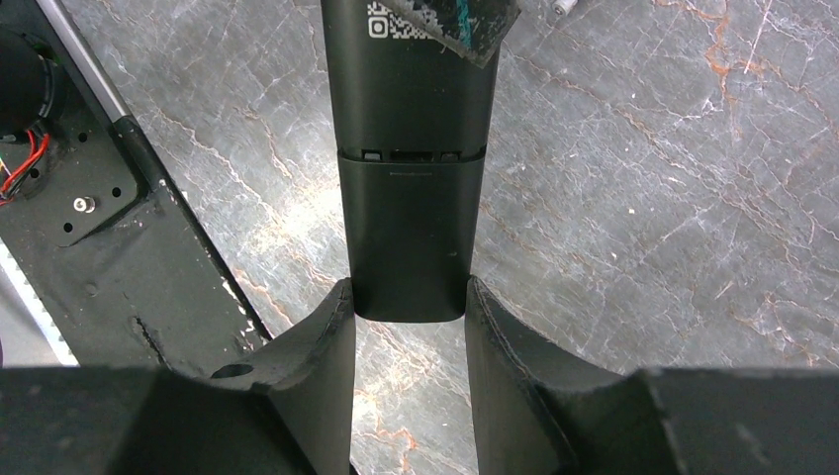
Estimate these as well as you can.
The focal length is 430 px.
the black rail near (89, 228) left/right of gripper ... left
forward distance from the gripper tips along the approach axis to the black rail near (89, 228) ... 9.1 centimeters
